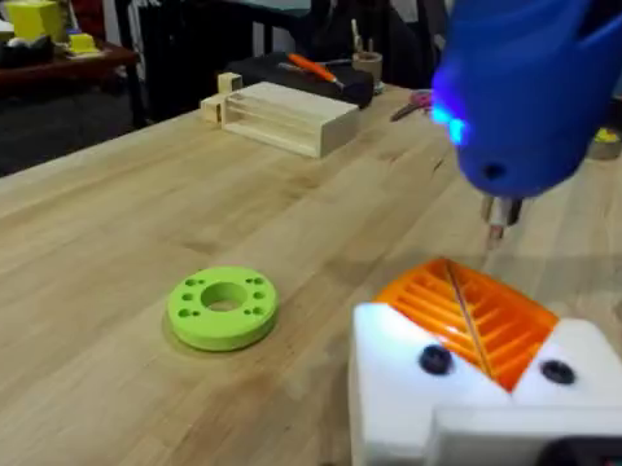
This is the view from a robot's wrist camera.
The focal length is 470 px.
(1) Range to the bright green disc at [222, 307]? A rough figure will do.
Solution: 41 cm.
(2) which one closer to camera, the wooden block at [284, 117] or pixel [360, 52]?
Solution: The wooden block at [284, 117].
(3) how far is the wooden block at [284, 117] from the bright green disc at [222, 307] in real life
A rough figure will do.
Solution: 38 cm.
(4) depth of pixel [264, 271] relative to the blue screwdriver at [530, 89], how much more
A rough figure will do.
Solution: 35 cm.
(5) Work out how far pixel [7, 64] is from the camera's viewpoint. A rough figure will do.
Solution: 129 cm.
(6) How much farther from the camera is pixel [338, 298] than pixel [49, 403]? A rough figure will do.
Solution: 10 cm.
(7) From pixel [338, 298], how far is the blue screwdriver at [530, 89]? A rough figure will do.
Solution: 33 cm.
